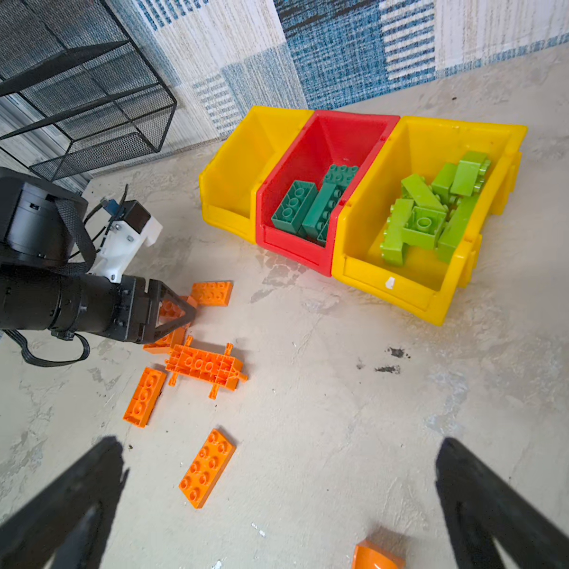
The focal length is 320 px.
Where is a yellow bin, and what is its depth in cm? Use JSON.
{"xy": [425, 143], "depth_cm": 35.3}
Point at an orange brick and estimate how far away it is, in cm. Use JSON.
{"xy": [204, 472], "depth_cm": 32.9}
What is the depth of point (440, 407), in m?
0.28
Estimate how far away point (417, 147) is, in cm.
36.2
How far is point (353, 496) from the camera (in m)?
0.28
